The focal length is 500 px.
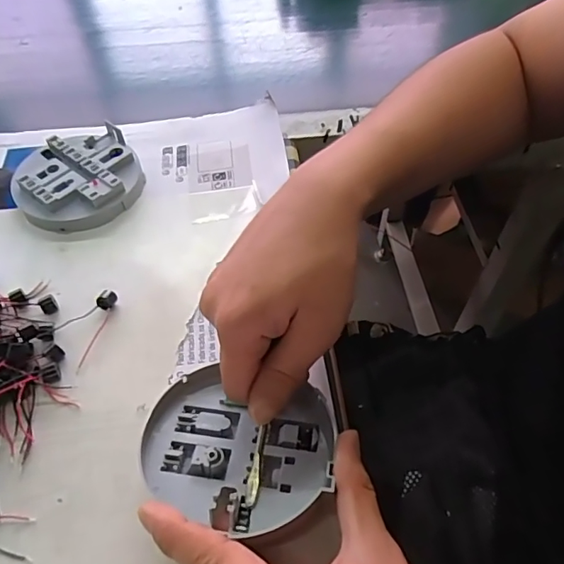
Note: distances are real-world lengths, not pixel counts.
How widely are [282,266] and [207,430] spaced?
107 mm

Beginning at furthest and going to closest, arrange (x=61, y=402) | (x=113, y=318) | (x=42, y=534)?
(x=113, y=318) → (x=61, y=402) → (x=42, y=534)

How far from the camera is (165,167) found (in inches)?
17.54

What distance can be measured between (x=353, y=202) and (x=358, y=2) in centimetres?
69.4

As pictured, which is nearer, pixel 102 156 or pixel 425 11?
pixel 102 156

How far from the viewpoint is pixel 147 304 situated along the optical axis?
357 mm

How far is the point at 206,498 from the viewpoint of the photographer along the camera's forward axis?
0.26m

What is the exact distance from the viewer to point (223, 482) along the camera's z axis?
0.26 meters

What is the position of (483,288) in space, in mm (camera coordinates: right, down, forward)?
(300, 10, 746)

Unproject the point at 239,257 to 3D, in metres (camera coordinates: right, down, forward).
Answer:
(-0.022, -0.013, 0.264)

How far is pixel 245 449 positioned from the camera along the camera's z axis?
276mm

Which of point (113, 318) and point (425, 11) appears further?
point (425, 11)

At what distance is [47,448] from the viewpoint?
30.0 centimetres

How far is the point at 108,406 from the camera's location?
1.034ft

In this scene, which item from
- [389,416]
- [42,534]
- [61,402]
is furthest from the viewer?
[389,416]

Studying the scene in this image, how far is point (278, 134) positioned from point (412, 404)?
0.28 m

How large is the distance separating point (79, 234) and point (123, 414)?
15.9 cm

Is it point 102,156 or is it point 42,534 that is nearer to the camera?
point 42,534

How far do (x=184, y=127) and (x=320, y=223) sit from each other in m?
0.28

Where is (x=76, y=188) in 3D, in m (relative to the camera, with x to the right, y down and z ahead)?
(-0.164, -0.075, 0.399)

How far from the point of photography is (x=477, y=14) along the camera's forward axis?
91.5cm

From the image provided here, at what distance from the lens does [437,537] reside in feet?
1.17

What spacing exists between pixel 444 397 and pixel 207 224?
10.06 inches
